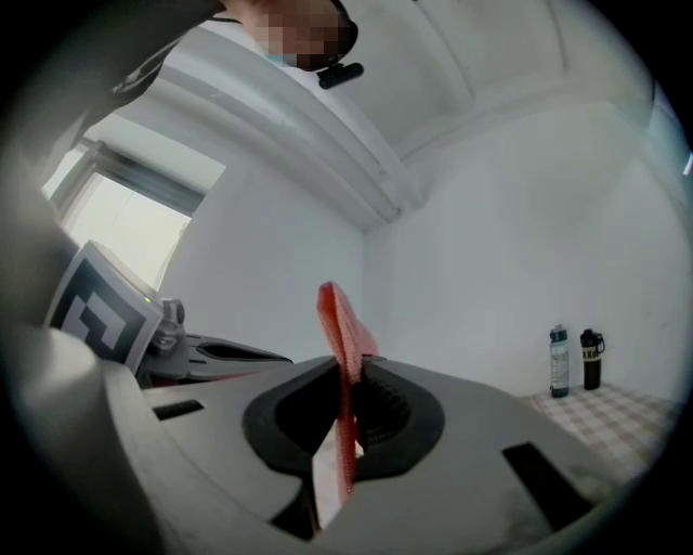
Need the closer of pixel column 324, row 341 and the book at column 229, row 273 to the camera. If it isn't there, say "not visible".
not visible
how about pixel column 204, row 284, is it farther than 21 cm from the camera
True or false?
True
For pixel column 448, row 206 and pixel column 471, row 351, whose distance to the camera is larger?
pixel column 448, row 206
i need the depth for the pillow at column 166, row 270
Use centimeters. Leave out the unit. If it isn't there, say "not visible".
not visible
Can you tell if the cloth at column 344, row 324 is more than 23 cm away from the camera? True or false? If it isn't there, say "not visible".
False
